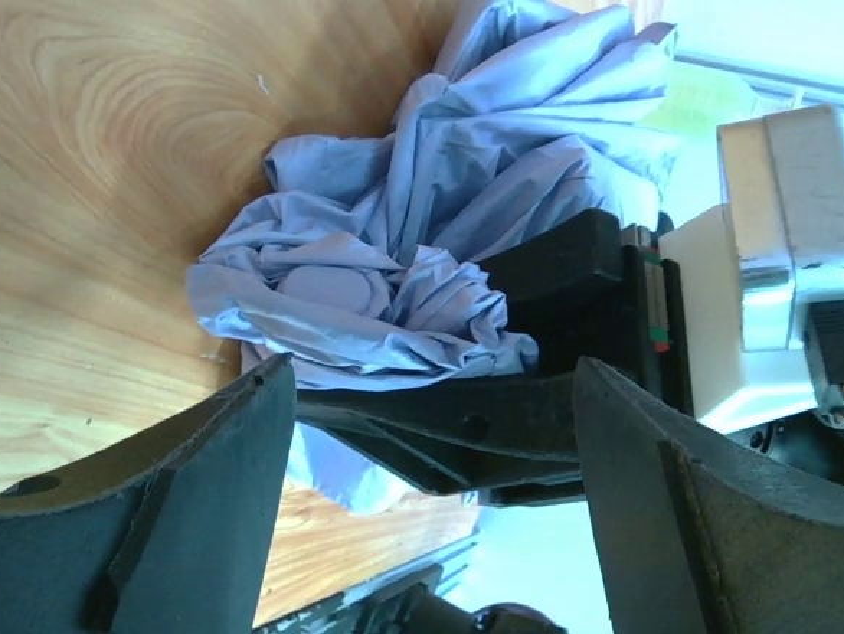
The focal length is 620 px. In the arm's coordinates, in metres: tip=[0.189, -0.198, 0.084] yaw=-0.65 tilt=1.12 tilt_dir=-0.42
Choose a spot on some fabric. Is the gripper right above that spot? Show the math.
Fabric: at (336, 280)
Where the gripper would land: (179, 271)
Offset right in the picture ≈ 0.012 m
Offset up in the picture ≈ 0.006 m
Picture right, in the arm's axes = (cos(yaw), sin(yaw)) = (cos(-0.65), sin(-0.65)) = (0.796, -0.605)
Picture up, in the arm's axes = (-sin(yaw), cos(yaw)) = (0.605, 0.796)
Move = offset right × picture right + offset up × picture up = 0.012 × (0.796, -0.605) + 0.006 × (0.605, 0.796) = (0.013, -0.002) m
Goal = tip + move = (0.189, -0.198) + (0.013, -0.002) = (0.202, -0.200) m
Distance to move = √(0.013² + (-0.002)²) = 0.013 m
Lined up (within 0.02 m)? 0.013 < 0.02, so yes
